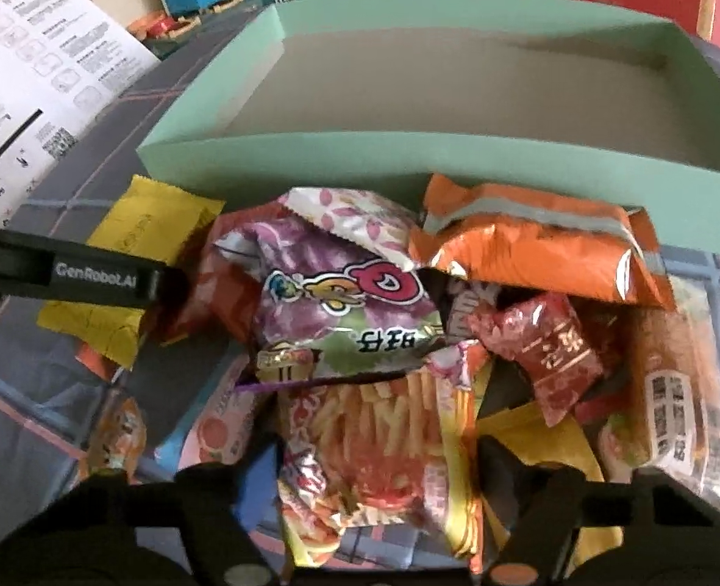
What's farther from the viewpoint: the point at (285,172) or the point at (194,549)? The point at (285,172)
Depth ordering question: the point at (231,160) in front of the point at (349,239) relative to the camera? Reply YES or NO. NO
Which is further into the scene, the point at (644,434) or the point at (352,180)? The point at (352,180)
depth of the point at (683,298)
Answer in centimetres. 16.3 centimetres
